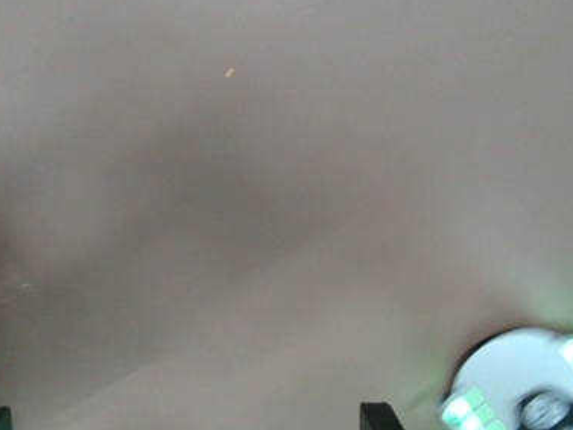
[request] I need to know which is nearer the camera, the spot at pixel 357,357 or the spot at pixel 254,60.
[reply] Weighing the spot at pixel 357,357 against the spot at pixel 254,60 for camera distance, the nearer is the spot at pixel 254,60.
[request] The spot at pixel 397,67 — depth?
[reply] From the lens, the spot at pixel 397,67 is about 583 mm away.
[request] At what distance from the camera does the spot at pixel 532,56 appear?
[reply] The spot at pixel 532,56 is at a depth of 604 mm.
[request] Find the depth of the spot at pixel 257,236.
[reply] The estimated depth of the spot at pixel 257,236 from the camera is 637 mm.
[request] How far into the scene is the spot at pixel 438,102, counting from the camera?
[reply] The spot at pixel 438,102 appears at a camera distance of 607 mm.
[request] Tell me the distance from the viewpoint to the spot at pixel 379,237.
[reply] The spot at pixel 379,237 is at a depth of 664 mm.
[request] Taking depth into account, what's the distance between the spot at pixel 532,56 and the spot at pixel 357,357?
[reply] A straight line from the spot at pixel 532,56 to the spot at pixel 357,357 would be 388 mm long.
